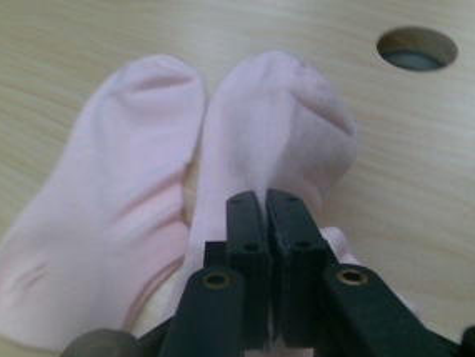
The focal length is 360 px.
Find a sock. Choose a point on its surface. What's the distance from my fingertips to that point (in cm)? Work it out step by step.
Where the fingertips would meet: at (258, 221), depth ≈ 11.2 cm
Sock: at (90, 247), depth ≈ 17.7 cm
Forward = object depth − fingertip depth = 17.7 − 11.2 = 6.5 cm
Right of the fingertips ≈ -7.7 cm
Down from the fingertips ≈ 1.7 cm
Distance = √(forward² + right² + down²) = √(6.5² + (-7.7)² + 1.7²) = 10.2 cm
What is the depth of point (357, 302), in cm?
6.3
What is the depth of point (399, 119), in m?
0.209
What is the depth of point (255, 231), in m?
0.085
